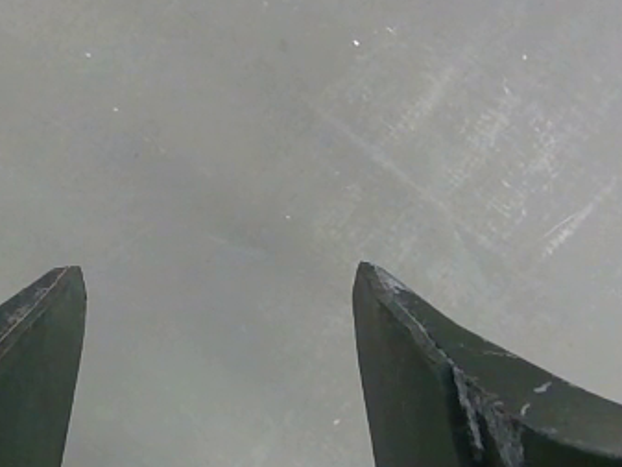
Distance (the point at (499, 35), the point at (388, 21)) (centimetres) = 4.8
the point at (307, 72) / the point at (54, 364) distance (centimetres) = 21.8
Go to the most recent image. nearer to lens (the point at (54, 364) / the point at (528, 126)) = point at (54, 364)
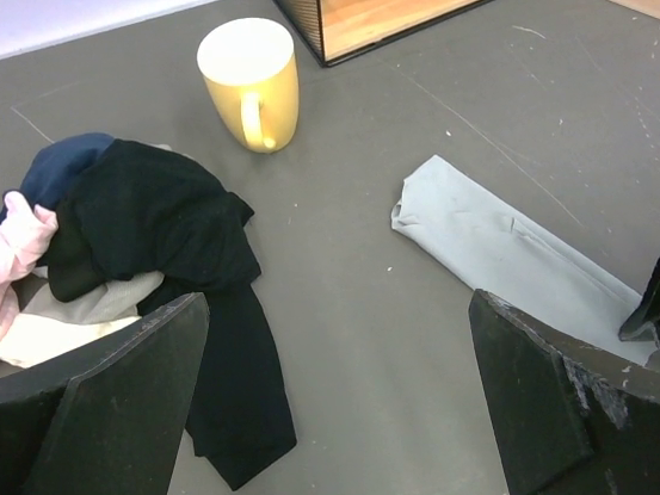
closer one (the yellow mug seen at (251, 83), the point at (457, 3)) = yellow mug seen at (251, 83)
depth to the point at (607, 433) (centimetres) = 7.3
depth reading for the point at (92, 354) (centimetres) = 9.5
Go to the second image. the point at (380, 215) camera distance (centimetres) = 42.3
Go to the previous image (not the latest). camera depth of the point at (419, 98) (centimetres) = 31.8
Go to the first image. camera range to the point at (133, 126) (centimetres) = 30.4
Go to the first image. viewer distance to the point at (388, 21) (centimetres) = 31.9
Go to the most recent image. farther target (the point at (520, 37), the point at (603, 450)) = point at (520, 37)
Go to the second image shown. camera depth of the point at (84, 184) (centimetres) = 36.0
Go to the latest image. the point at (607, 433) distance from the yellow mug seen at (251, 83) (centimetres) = 35.3
